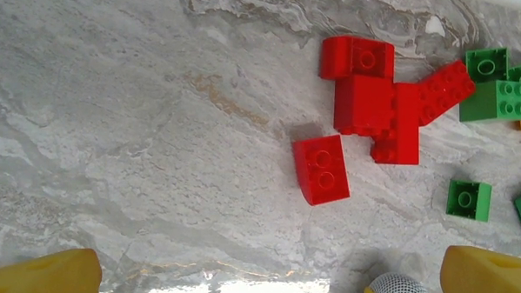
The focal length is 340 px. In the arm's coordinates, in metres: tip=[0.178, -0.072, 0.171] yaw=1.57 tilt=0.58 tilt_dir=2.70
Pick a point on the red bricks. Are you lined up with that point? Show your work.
Red bricks: pixel (373, 99)
Where the gripper would land: (209, 202)
Offset right in the picture ≈ 0.117 m
Offset up in the picture ≈ 0.075 m
Picture right, in the arm's axes = (cos(yaw), sin(yaw)) = (cos(1.57), sin(1.57)) = (0.001, 1.000)
Picture up, in the arm's axes = (-sin(yaw), cos(yaw)) = (-1.000, 0.001)
Move = offset right × picture right + offset up × picture up = 0.117 × (0.001, 1.000) + 0.075 × (-1.000, 0.001) = (-0.075, 0.117) m
New position = tip + move = (0.178, -0.072) + (-0.075, 0.117) = (0.103, 0.045) m
Distance to move = √((-0.075)² + 0.117²) = 0.139 m
Lined up (within 0.02 m)? 0.139 ≥ 0.02, so no
